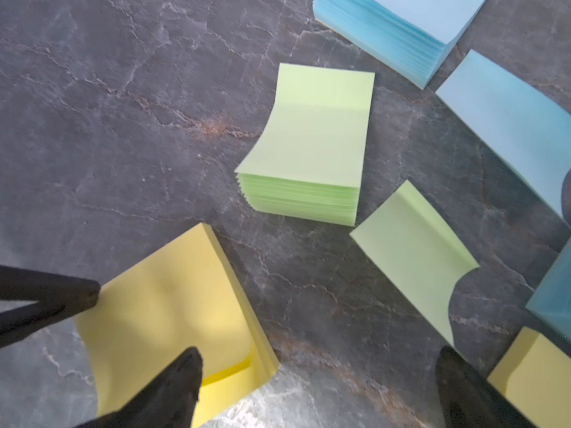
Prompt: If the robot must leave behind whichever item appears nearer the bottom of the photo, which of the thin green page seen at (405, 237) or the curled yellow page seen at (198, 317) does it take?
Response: The thin green page

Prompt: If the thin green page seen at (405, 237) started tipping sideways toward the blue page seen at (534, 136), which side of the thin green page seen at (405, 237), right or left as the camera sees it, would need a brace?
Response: Right

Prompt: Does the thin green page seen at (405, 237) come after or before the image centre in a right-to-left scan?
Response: Before

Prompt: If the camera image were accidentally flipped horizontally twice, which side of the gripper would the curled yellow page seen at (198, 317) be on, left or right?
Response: Left

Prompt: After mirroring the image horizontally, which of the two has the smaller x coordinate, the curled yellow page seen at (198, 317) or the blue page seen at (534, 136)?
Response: The blue page

